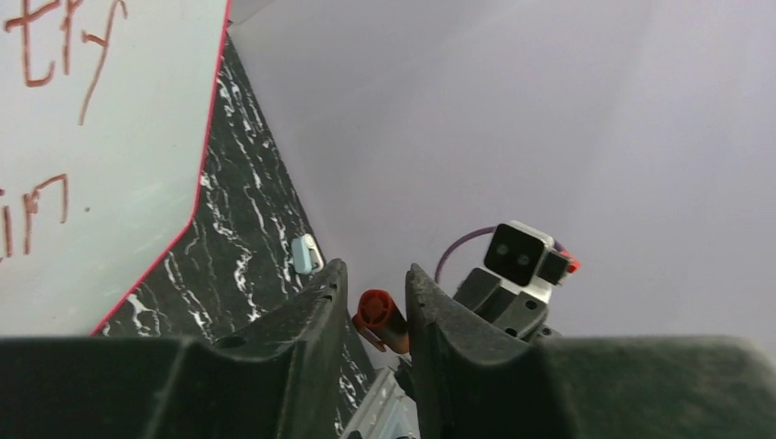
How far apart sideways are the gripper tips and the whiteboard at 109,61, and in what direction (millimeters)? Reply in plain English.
The TCP must translate sideways to align with the whiteboard at 109,61, by 141 mm left.

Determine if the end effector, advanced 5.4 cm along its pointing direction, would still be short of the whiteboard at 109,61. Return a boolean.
true

